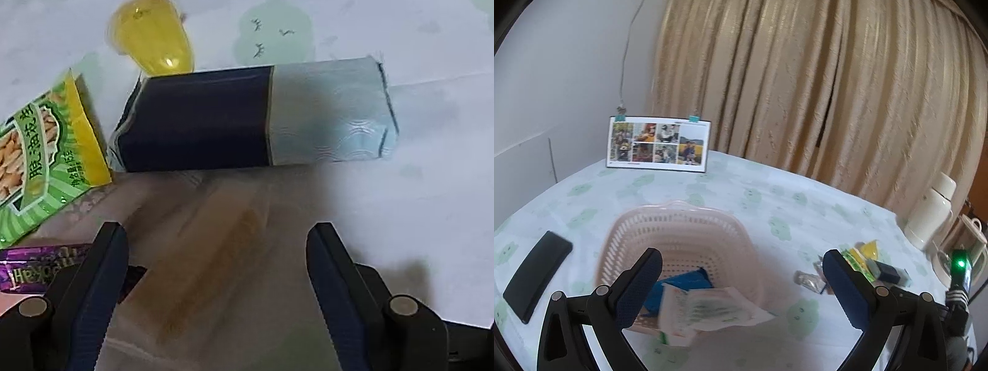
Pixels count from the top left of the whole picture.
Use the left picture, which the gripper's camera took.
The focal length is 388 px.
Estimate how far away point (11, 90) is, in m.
0.243
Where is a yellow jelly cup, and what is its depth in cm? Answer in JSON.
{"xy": [155, 37], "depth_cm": 19.7}
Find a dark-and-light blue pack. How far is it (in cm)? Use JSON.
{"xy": [257, 119], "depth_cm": 14.3}
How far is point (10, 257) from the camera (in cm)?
13.0
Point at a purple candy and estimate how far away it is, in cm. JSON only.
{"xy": [36, 268], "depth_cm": 12.7}
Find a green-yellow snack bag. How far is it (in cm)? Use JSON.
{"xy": [29, 164], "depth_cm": 17.2}
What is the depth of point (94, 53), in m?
0.241
